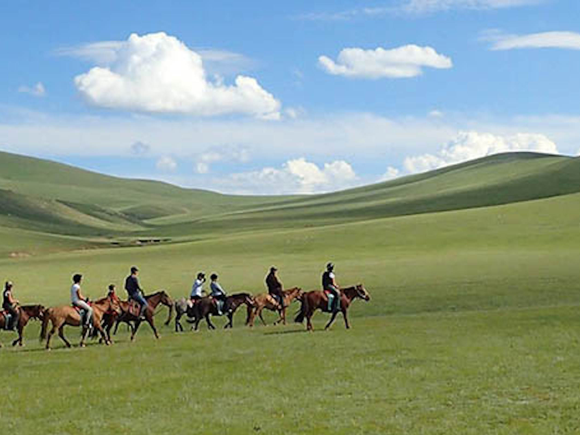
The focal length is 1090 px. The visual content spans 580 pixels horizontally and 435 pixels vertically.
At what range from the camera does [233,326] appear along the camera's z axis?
120 feet

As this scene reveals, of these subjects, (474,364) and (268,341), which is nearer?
(474,364)

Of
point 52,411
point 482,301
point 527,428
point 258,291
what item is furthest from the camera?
point 258,291

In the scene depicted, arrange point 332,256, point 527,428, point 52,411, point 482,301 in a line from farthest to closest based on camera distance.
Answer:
point 332,256 → point 482,301 → point 52,411 → point 527,428

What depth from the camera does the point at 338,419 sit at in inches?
695

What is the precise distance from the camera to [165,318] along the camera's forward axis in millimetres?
41412

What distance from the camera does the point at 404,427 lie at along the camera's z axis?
16845 millimetres

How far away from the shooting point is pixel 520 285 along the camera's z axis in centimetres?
4633

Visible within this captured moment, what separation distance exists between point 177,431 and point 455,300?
24881 millimetres

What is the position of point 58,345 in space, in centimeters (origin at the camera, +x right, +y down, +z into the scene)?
(-647, 361, 3127)

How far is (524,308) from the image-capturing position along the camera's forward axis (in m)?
36.3

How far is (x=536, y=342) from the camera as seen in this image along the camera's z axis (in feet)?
86.1

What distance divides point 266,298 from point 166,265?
39008 millimetres

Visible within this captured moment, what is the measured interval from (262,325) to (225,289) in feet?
58.6

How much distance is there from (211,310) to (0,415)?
1596cm

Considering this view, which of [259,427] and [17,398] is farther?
[17,398]

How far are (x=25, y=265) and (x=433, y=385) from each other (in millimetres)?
63437

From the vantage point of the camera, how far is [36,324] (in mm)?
39056

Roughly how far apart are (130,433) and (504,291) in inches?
1128

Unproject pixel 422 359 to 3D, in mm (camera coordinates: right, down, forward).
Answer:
(2947, 3150, 23911)

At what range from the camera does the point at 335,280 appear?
47.5 meters

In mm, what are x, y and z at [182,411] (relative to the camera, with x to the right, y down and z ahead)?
(-1856, 3373, 19160)

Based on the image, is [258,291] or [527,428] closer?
[527,428]
